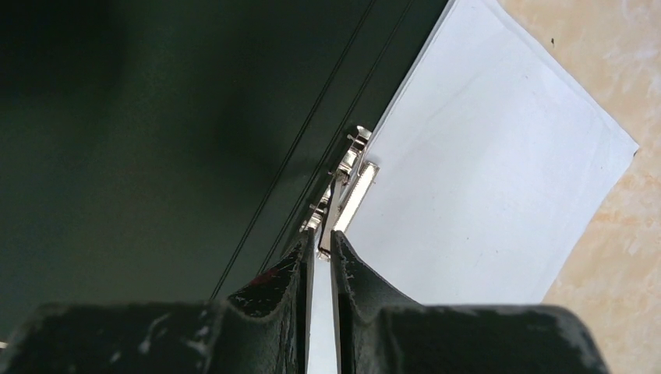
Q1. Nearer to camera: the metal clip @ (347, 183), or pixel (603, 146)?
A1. the metal clip @ (347, 183)

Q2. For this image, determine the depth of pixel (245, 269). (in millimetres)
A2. 215 millimetres

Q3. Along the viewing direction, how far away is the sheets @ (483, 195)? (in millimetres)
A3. 249 millimetres

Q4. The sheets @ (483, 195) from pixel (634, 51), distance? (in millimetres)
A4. 154 millimetres

